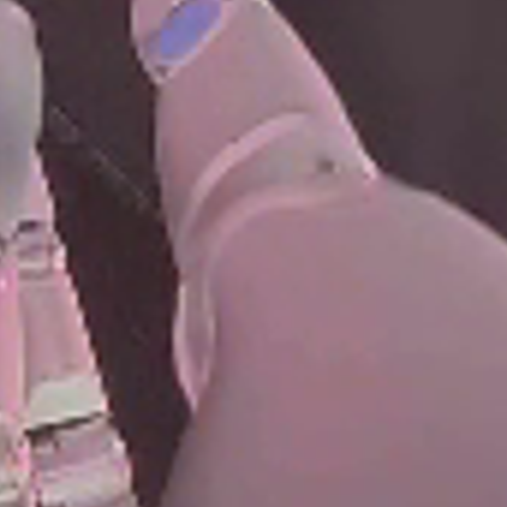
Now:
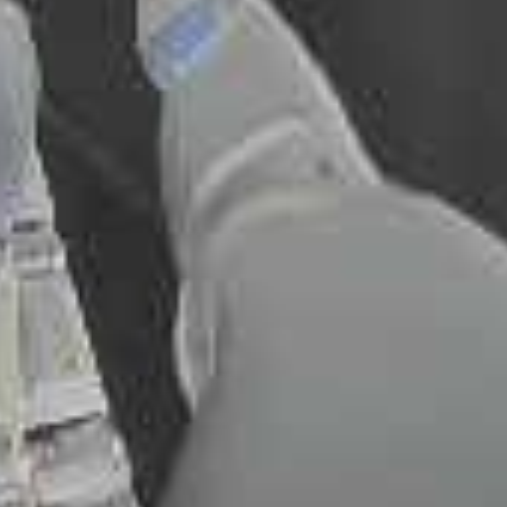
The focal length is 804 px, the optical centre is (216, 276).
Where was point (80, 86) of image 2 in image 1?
[81, 86]
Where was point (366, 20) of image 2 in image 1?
[366, 19]
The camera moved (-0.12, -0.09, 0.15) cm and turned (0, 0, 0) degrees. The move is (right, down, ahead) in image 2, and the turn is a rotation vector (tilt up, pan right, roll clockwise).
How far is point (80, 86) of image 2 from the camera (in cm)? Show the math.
In image 1: (81, 86)
Lens distortion: too large to triangulate
Estimated depth ≈ 103.1 cm
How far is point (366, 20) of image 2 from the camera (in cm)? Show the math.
In image 1: (366, 19)
Lens distortion: too large to triangulate
Estimated depth ≈ 102.6 cm
